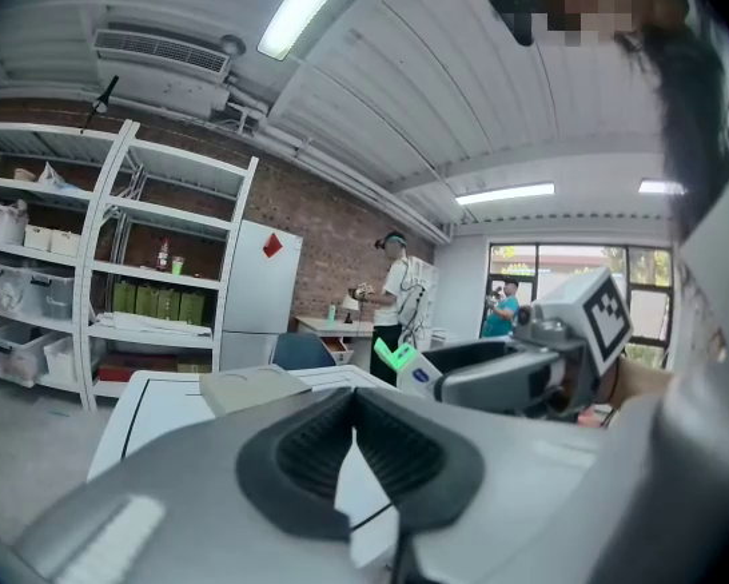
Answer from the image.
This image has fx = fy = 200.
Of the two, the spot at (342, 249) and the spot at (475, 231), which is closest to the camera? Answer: The nearer one is the spot at (342, 249).
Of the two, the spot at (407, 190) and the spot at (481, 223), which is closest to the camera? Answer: The nearer one is the spot at (407, 190).
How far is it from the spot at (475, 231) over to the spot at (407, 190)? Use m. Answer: About 2.02m.
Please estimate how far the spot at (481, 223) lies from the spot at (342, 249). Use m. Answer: My estimate is 3.04m.
